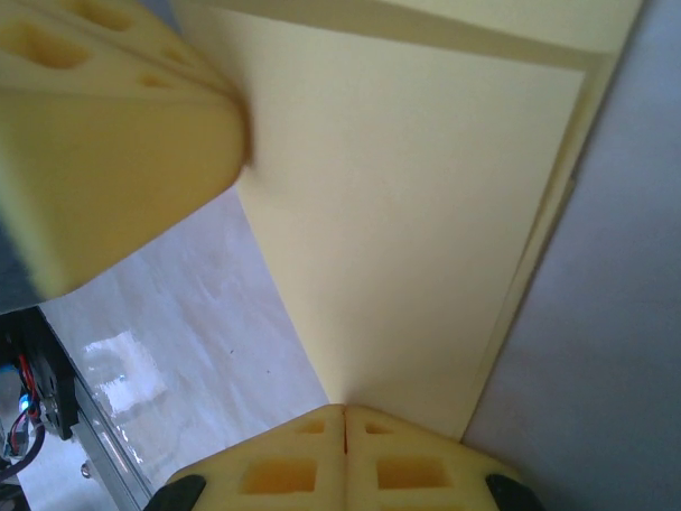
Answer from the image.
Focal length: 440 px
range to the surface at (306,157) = 8.4 cm
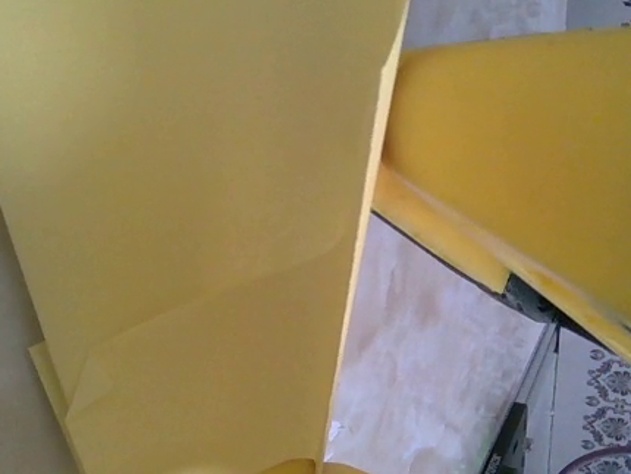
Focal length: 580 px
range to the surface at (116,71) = 7.3 cm
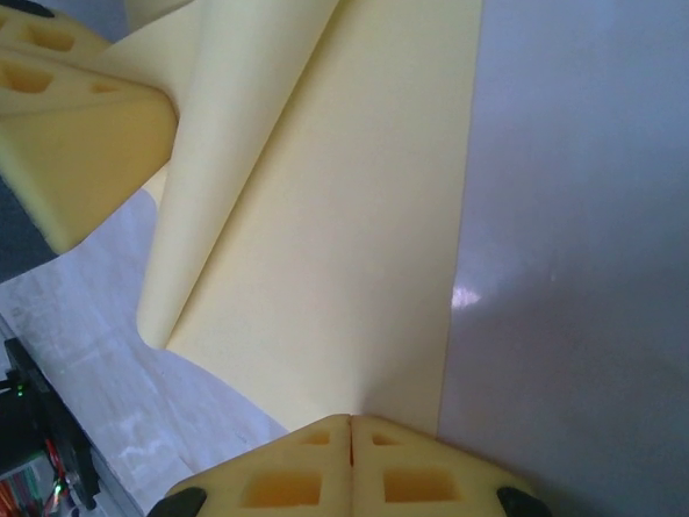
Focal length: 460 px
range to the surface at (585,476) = 6.2 cm
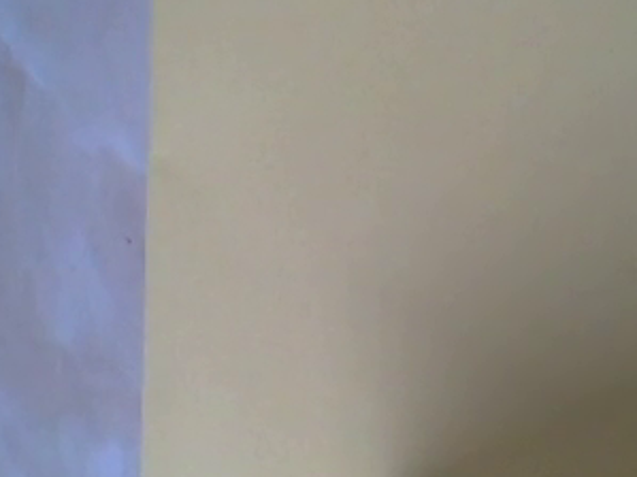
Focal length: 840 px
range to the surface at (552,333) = 7.3 cm
